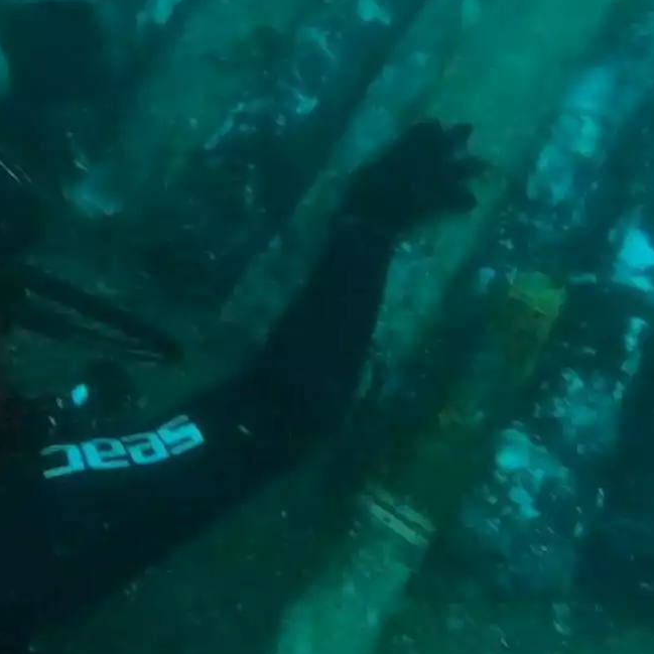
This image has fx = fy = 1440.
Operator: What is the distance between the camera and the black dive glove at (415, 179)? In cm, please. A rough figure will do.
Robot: Around 154 centimetres.
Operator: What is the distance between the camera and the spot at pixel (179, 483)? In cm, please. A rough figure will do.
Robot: Around 127 centimetres.
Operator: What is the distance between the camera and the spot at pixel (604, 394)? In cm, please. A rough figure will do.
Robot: Around 151 centimetres.
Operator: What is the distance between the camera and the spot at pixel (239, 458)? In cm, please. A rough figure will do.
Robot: Around 132 centimetres.
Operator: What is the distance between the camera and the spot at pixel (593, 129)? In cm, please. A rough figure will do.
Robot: Around 160 centimetres.
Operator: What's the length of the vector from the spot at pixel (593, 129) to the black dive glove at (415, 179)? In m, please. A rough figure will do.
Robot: It comes to 0.22 metres.
